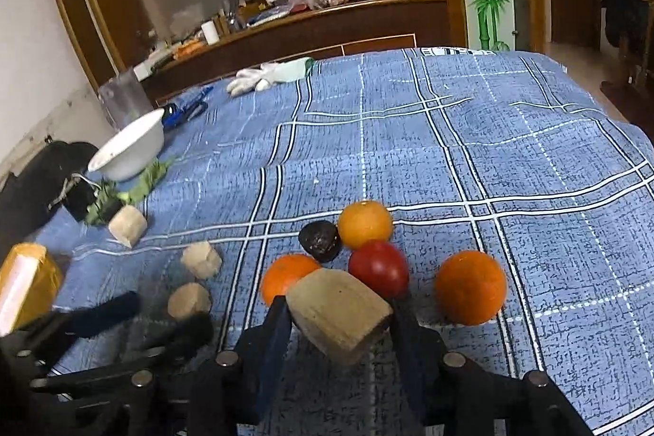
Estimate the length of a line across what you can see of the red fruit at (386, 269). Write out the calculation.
Physical span ≈ 2.9 cm
Edge pixels: (357, 248), (408, 286)
Span in the image = sqrt((408 - 357)^2 + (286 - 248)^2) = 64 px
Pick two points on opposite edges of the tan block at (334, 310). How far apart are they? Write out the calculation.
Physical span ≈ 2.9 cm
Edge pixels: (309, 341), (359, 281)
Span in the image = sqrt((359 - 309)^2 + (341 - 281)^2) = 78 px
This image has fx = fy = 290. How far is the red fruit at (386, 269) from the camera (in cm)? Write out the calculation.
Distance = focal length * physical span / span in the image = 290 * 2.9 / 64 = 13.1 cm
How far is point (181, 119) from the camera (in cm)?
41.5
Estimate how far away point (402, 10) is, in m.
0.544
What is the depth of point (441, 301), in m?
0.117
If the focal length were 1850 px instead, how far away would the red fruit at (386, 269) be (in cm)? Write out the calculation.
Distance = focal length * physical span / span in the image = 1850 * 2.9 / 64 = 83.8 cm
